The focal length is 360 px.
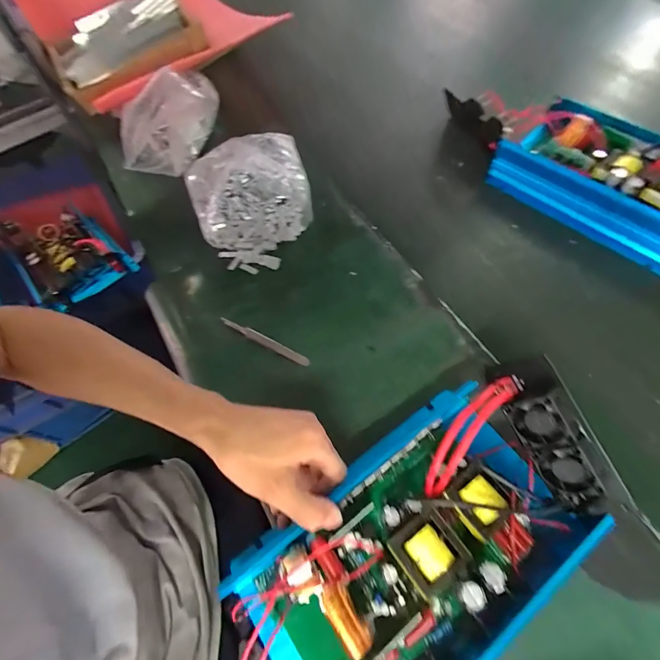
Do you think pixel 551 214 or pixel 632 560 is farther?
pixel 551 214

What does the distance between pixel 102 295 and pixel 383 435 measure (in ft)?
1.853

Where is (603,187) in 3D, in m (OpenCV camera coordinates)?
(0.333, -0.173, 0.438)

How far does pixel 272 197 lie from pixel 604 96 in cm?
92.2

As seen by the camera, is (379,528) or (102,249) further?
(102,249)

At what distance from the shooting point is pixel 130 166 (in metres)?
0.510

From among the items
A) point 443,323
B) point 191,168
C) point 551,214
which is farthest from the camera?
point 191,168

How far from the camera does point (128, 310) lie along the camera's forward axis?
2.250 feet

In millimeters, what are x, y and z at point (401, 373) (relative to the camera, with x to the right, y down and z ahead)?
(78, 48, 396)

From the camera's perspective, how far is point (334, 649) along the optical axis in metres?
0.268

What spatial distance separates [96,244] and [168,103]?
0.831 feet

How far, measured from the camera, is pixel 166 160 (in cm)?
53.0

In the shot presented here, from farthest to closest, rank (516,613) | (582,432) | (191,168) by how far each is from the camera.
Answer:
(191,168) > (582,432) > (516,613)

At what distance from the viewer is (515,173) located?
19.58 inches

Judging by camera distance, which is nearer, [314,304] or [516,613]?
[516,613]

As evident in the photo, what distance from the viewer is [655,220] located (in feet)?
1.364

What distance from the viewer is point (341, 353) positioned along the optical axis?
416 mm

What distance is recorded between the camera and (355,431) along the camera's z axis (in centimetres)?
37.3

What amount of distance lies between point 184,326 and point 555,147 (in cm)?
54.4

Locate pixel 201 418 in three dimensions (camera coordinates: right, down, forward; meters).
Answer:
(-0.101, 0.069, 0.282)

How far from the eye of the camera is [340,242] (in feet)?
1.570

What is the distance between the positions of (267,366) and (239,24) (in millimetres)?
677

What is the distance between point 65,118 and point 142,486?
738mm
